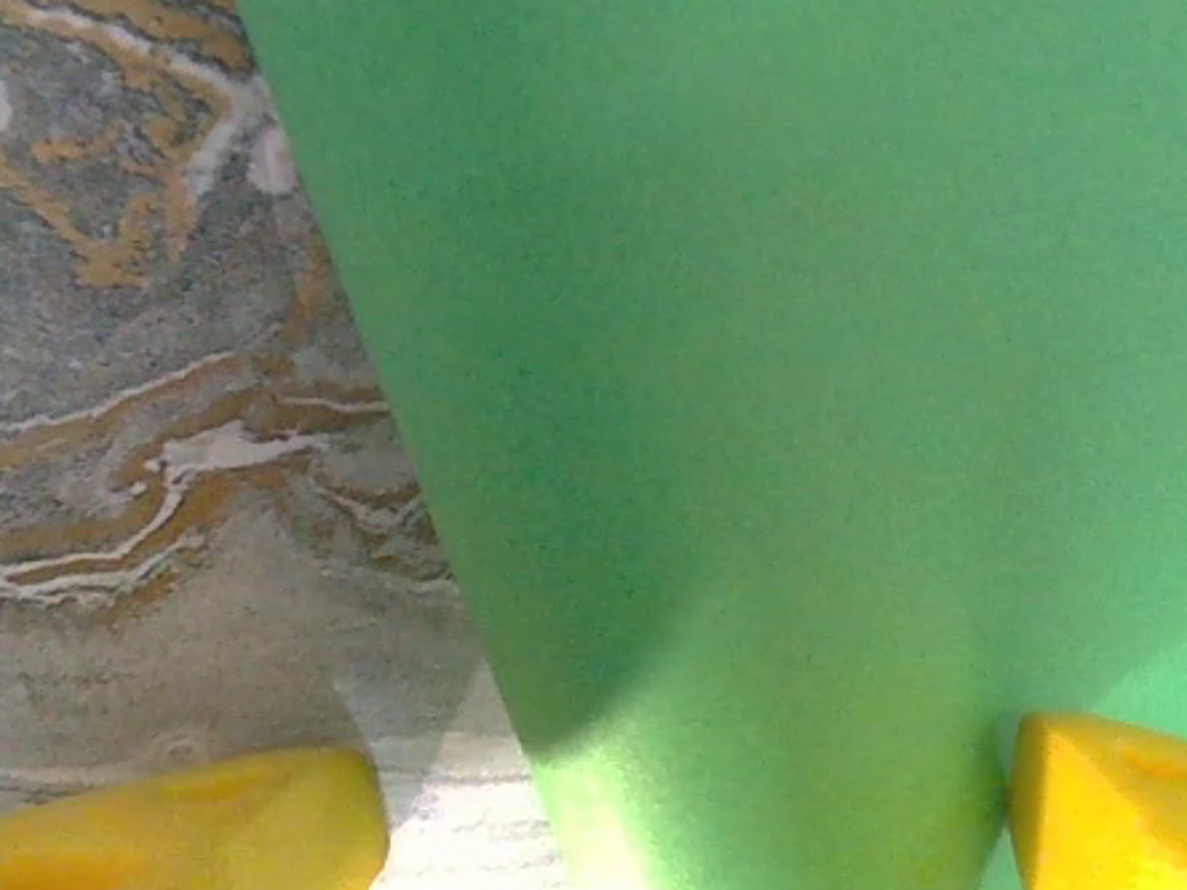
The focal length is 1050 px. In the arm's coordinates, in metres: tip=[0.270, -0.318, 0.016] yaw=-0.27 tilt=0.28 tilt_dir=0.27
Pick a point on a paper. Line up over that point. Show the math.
Paper: pixel (856, 273)
Where the gripper would land: (668, 772)
Gap right in the picture ≈ 0.016 m
Gap up in the picture ≈ 0.045 m
Picture right, in the arm's axes = (cos(yaw), sin(yaw)) = (cos(-0.27), sin(-0.27)) = (0.964, -0.267)
Picture up, in the arm's axes = (-sin(yaw), cos(yaw)) = (0.267, 0.964)
Move = gap right * picture right + gap up * picture up = 0.016 * (0.964, -0.267) + 0.045 * (0.267, 0.964) = (0.027, 0.039) m
New position = tip + move = (0.270, -0.318) + (0.027, 0.039) = (0.297, -0.279) m
Length of the move = sqrt(0.027^2 + 0.039^2) = 0.047 m
Already lined up (within 0.02 m)? 0.047 >= 0.02, so no
